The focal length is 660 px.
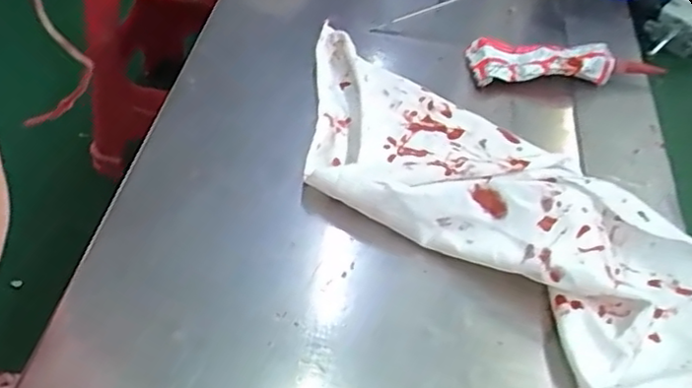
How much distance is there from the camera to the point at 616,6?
46.0 centimetres

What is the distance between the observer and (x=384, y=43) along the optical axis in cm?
42.4

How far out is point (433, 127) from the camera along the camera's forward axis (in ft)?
1.126

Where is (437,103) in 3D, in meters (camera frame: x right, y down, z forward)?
(0.049, -0.048, 0.352)

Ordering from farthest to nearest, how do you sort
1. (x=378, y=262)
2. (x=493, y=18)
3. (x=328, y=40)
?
(x=493, y=18), (x=328, y=40), (x=378, y=262)

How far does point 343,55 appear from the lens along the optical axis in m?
0.374

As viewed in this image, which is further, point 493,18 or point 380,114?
point 493,18

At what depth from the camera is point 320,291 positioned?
27.4 centimetres

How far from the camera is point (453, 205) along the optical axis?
285 millimetres

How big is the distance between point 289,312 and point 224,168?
9.0 centimetres

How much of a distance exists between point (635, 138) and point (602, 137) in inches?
0.96

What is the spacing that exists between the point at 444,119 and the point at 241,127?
106 mm

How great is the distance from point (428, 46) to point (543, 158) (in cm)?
12.3

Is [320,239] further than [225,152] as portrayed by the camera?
No

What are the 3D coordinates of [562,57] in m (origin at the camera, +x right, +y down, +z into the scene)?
(0.125, -0.079, 0.383)

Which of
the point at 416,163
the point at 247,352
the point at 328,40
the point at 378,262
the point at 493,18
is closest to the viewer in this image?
the point at 247,352

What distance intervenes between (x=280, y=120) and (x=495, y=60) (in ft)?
0.429

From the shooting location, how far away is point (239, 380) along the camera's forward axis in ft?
0.808

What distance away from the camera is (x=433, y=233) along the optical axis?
29.0cm

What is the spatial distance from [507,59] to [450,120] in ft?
0.212

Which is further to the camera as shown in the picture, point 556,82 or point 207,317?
point 556,82

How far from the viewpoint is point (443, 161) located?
1.059ft

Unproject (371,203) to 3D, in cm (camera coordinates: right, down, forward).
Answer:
(1.1, 0.4, 29.2)
